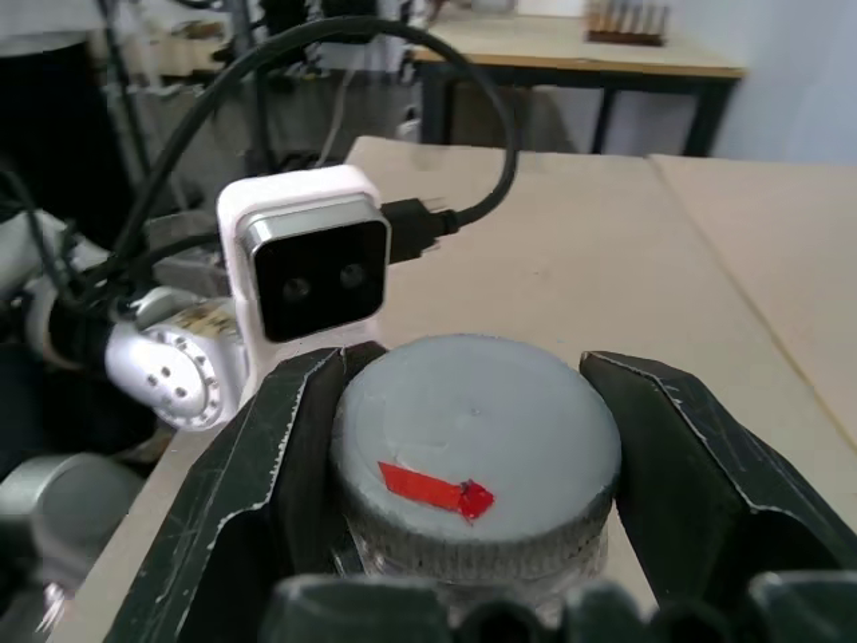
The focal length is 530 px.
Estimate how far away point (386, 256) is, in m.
0.162
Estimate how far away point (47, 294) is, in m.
0.278
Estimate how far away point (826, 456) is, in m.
0.297
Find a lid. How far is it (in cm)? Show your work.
Pixel: (476, 449)
Opposite edges: (332, 457), (619, 457)
Size in pixels = 619 − 332 = 287 px
True size ≈ 4.2 cm
Depth = focal length × true size / size in pixels = 530 × 4.2 / 287 = 7.8 cm
